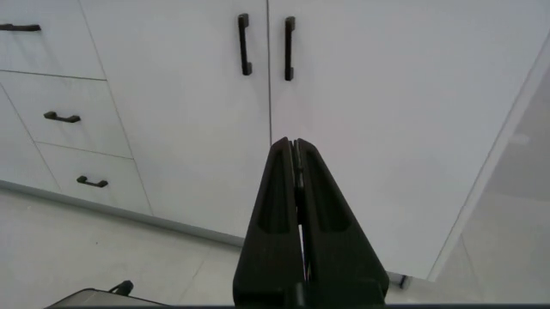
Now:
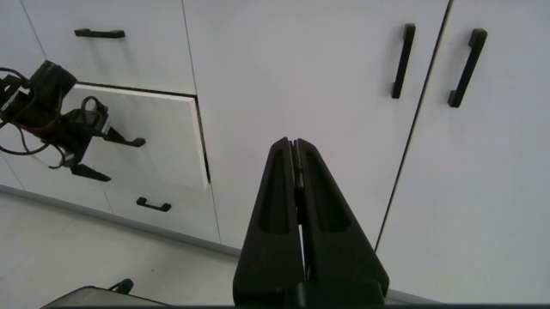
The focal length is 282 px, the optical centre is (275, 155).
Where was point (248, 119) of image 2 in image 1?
[148, 100]
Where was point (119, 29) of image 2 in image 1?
[35, 23]
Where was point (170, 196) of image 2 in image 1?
[105, 173]
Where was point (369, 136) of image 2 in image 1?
[240, 111]
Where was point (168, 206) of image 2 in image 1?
[105, 183]
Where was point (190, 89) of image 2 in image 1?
[100, 74]
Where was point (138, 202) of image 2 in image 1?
[79, 180]
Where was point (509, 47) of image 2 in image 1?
[317, 31]
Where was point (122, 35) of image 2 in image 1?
[38, 28]
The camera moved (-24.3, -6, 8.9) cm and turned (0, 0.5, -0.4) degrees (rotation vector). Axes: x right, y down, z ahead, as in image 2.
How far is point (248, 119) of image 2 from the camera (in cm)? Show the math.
Same point in image 1: (148, 100)
Lens distortion: small
With the camera's turn undone = (148, 100) rotated by (0, -0.5, 0.4) degrees = (145, 99)
Shift in x = 145 - 248 = -103 px
Pixels from centre = 145 - 275 = -130 px
Depth = (focal length * move right - pixels from centre * move ahead) / shift = (282 * (-24.3) - (-130) * 8.9) / (-103) = (-6852.6 - (-1157)) / (-103) = -5695.6 / (-103) = 55.3 cm
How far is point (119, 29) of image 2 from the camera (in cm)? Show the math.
Same point in image 1: (35, 23)
Lens distortion: small
With the camera's turn undone = (35, 23) rotated by (0, -0.5, 0.4) degrees = (32, 20)
Shift in x = 32 - 119 = -87 px
Pixels from centre = 32 - 275 = -243 px
Depth = (focal length * move right - pixels from centre * move ahead) / shift = (282 * (-24.3) - (-243) * 8.9) / (-87) = (-6852.6 - (-2162.7)) / (-87) = -4689.9 / (-87) = 53.9 cm
